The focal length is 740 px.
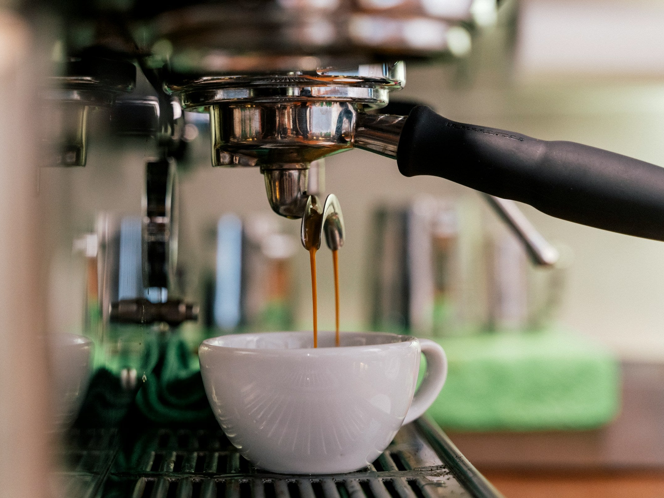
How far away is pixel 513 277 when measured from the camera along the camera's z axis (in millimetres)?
1318

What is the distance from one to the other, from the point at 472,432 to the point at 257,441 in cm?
85

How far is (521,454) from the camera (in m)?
1.11

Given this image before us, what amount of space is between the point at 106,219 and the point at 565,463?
973mm

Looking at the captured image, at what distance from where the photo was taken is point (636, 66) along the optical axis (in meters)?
1.14

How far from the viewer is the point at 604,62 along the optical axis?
3.72 ft

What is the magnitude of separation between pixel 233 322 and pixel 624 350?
2.42 ft

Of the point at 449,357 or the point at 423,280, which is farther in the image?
the point at 423,280

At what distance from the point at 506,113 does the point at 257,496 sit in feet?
4.12

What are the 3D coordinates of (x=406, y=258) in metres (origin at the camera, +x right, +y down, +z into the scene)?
(0.13, 0.02, 1.31)

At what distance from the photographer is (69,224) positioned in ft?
0.71

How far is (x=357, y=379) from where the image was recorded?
30 cm

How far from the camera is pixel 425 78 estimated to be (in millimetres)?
1355

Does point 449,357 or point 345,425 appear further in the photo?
point 449,357

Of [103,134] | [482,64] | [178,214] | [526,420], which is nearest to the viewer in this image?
[103,134]

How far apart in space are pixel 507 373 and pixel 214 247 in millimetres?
556

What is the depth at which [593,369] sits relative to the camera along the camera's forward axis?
1.08 metres

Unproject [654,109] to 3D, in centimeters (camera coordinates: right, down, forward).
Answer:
(63, -27, 143)

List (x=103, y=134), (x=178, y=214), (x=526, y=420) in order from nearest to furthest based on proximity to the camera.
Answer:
(x=103, y=134)
(x=178, y=214)
(x=526, y=420)

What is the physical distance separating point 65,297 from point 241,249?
110 centimetres

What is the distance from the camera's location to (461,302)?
51.8 inches

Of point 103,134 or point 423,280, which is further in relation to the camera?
point 423,280

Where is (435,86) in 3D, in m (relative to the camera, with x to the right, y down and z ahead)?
(0.20, -0.31, 1.39)
